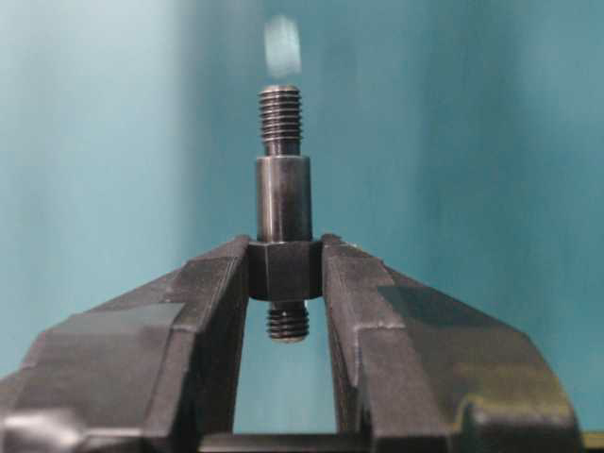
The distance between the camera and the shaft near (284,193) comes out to 15.4cm.
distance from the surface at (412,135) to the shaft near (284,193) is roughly 9.9cm
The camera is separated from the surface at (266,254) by 15.2cm.
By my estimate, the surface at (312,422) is 22.6cm from the camera.
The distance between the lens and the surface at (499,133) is 23.9cm.
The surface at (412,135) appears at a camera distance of 23.6cm.
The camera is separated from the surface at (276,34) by 23.5cm.
